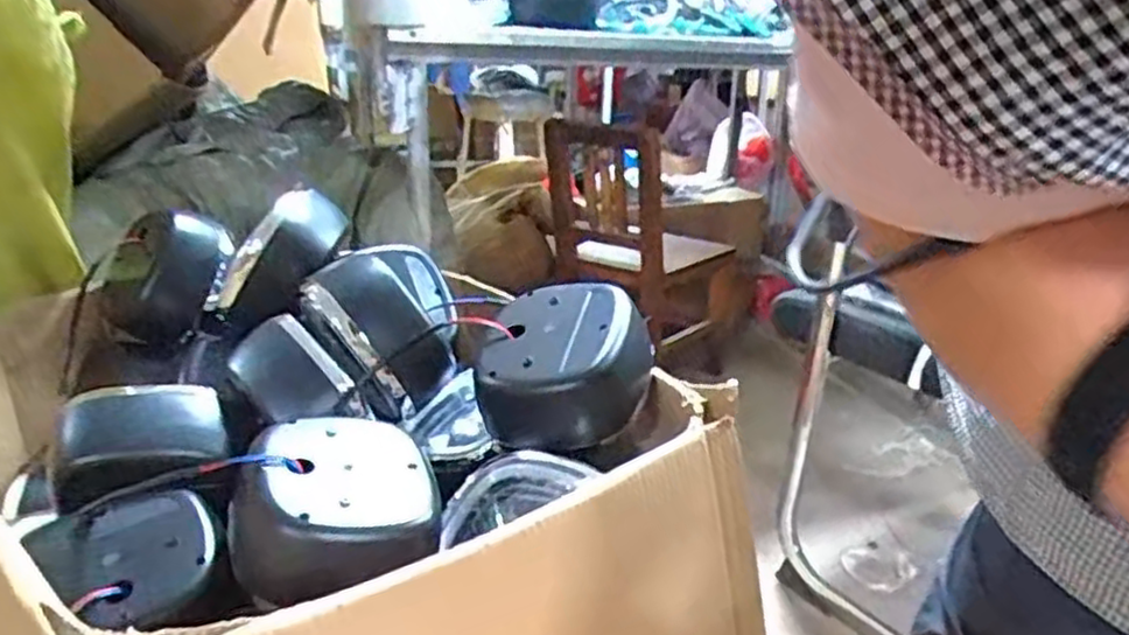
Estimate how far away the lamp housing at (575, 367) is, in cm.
68.0
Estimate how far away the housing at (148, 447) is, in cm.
65.7
